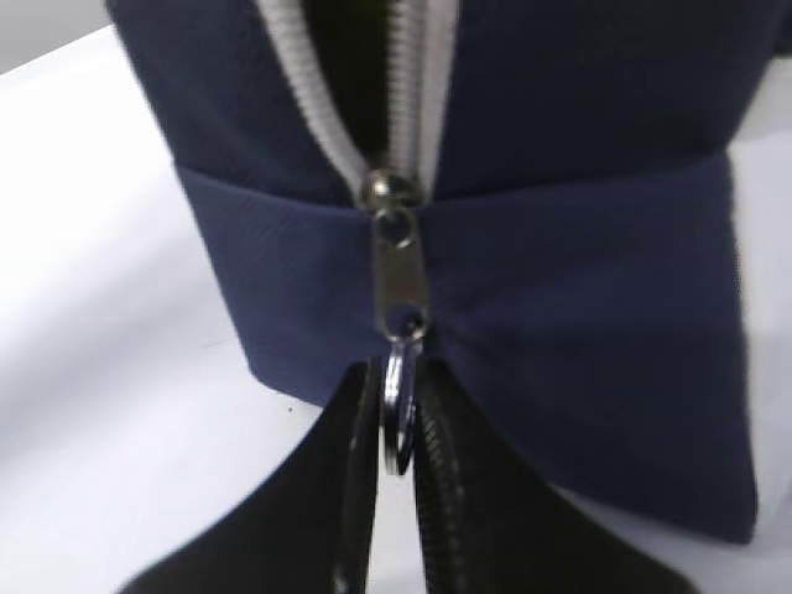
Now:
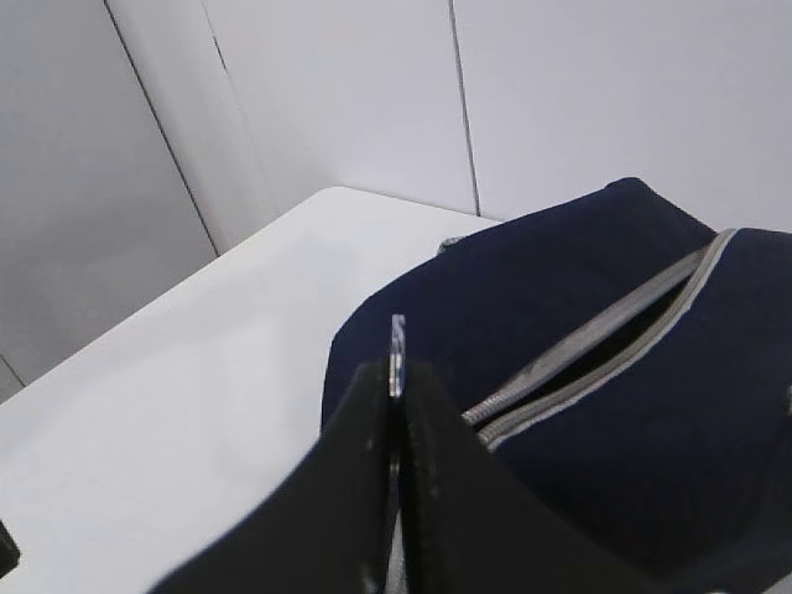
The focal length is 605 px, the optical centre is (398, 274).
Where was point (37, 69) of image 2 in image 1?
out of view
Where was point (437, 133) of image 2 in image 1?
out of view
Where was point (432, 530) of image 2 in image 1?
on the gripper
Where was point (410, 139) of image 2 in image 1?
out of view
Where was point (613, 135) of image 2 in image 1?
out of view
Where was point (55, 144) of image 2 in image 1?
out of view
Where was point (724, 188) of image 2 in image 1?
out of view
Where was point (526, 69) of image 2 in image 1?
out of view
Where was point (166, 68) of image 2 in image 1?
out of view
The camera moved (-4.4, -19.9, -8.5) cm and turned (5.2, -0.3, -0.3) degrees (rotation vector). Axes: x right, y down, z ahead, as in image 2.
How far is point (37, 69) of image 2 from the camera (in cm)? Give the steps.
In image 1: out of view, so can't triangulate
Depth ≈ 93.4 cm
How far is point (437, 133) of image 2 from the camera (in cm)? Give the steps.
In image 1: out of view, so can't triangulate
Depth ≈ 69.7 cm
